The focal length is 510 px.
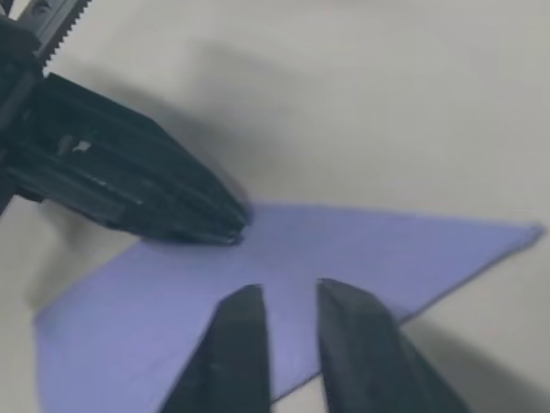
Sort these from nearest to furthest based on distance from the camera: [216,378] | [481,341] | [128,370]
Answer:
[216,378] → [481,341] → [128,370]

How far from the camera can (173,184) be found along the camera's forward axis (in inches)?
5.70

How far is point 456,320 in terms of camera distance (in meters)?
0.111

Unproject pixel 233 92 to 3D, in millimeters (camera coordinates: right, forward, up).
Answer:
(-15, 182, 40)

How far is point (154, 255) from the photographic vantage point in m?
0.160

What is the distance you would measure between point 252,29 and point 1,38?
87mm

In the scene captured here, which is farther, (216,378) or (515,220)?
(515,220)

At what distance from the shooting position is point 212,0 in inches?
8.35

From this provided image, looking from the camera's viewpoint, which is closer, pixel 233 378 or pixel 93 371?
pixel 233 378

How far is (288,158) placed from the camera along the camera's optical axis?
6.15 inches

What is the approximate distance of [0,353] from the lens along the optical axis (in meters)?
0.171

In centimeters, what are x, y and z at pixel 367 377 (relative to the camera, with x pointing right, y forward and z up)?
(1.2, 6.7, -2.2)

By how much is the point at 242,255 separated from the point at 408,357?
0.080m

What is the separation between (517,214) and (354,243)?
0.123ft

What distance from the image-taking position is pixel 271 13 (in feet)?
0.636

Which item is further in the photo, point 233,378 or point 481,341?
point 481,341

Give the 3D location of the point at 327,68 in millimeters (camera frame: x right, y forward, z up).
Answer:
(16, 168, 44)

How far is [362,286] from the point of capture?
122 millimetres

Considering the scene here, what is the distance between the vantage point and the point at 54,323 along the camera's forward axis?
0.547ft

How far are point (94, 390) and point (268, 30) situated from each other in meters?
0.135

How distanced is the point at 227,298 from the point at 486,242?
0.063m

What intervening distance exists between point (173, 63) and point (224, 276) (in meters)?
0.100

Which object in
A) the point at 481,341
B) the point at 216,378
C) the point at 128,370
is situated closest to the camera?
the point at 216,378
